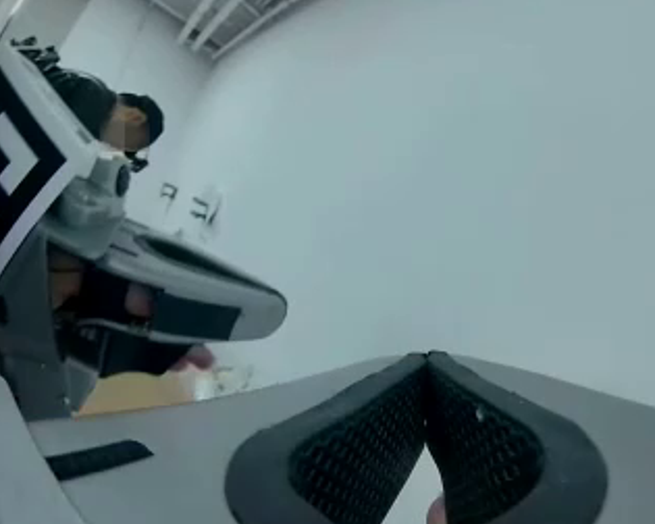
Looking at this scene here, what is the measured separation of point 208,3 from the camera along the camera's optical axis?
85.84 inches

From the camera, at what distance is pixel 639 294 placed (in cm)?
28.1

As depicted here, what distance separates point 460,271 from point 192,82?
12.058 ft

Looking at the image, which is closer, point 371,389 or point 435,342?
point 371,389

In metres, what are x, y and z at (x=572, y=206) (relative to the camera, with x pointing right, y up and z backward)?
(0.356, 0.071, -0.365)

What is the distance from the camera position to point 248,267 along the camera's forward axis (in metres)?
1.183

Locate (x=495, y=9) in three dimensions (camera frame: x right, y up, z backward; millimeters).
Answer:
(365, 591, -514)

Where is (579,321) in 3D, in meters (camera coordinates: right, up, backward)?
(0.334, -0.097, -0.345)

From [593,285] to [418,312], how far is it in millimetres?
309

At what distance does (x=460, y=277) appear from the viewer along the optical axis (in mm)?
513

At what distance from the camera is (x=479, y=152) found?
1.681 ft

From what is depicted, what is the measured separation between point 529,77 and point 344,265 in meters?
0.583

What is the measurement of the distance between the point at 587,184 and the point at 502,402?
45.5 cm

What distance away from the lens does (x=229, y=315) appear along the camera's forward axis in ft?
0.521

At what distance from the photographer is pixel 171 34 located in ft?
9.617

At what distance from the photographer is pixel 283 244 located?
1019 mm

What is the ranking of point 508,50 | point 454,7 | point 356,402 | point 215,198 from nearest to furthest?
point 356,402
point 508,50
point 454,7
point 215,198

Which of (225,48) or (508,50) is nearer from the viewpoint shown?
(508,50)

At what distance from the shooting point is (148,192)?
2940mm

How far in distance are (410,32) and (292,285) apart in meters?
0.823

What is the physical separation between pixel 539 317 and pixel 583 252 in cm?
11.5

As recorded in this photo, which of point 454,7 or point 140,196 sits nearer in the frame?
point 454,7

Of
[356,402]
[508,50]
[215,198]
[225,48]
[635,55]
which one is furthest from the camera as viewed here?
[225,48]
